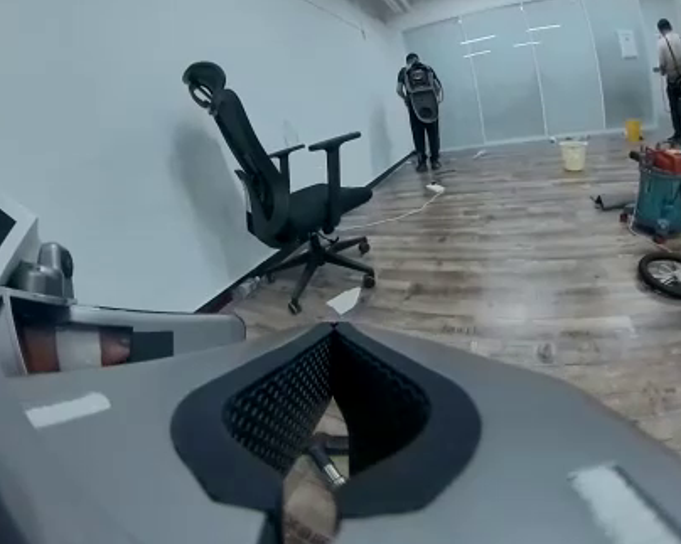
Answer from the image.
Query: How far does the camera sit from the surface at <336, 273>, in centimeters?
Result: about 145.0 cm
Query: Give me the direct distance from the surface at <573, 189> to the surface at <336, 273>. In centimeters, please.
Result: about 189.4 cm
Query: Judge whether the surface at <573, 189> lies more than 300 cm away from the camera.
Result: no
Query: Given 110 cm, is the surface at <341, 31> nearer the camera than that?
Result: no
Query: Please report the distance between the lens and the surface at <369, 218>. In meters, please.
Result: about 2.069 m
